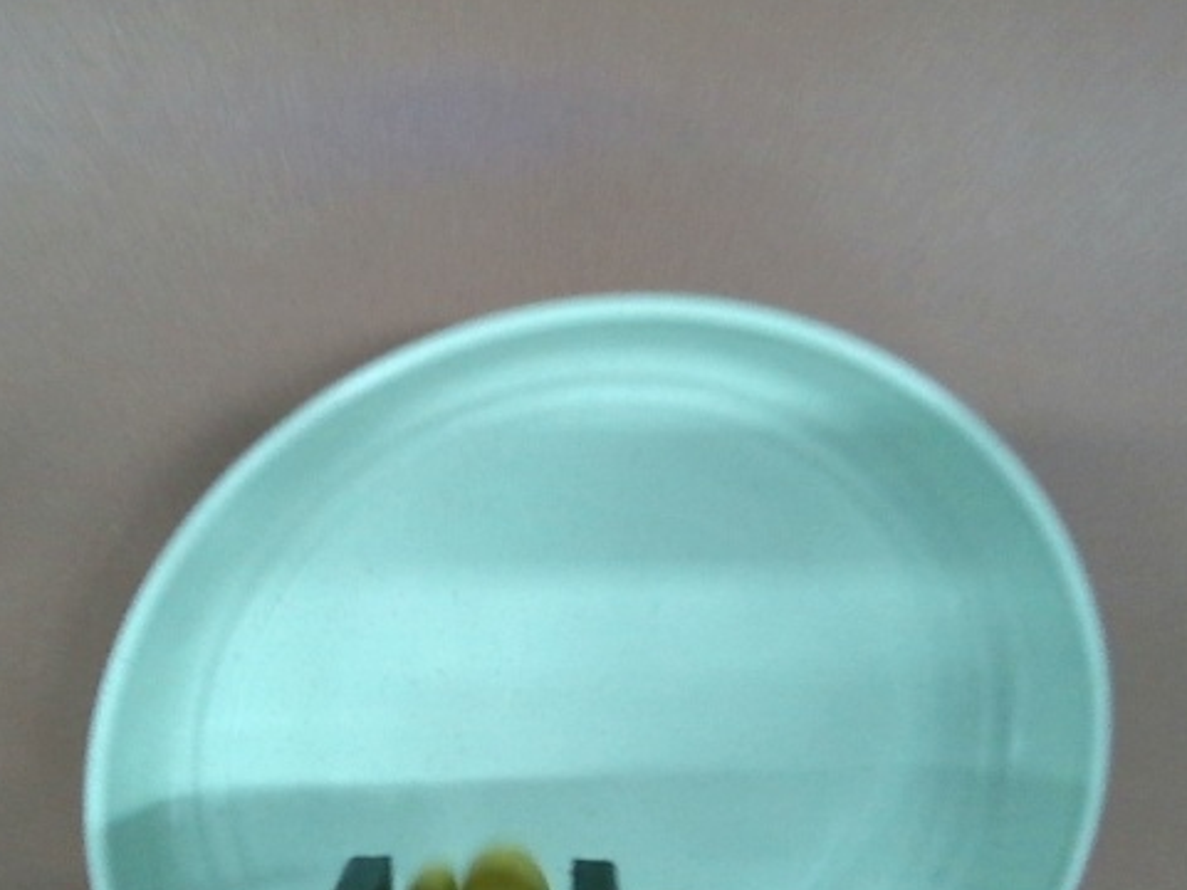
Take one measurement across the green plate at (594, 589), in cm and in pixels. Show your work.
Actual size ~ 19.1 cm
Edges: (86, 831), (1093, 609)
Size in pixels = sqrt((1093 - 86)**2 + (831 - 609)**2) = 1031 px
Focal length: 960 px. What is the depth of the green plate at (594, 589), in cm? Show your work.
Depth = focal length * actual size / size in pixels = 960 * 19.1 / 1031 = 17.8 cm
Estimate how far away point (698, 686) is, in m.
0.201
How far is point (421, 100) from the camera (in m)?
0.169
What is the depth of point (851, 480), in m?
0.187
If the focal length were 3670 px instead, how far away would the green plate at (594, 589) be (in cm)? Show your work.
Depth = focal length * actual size / size in pixels = 3670 * 19.1 / 1031 = 68.0 cm
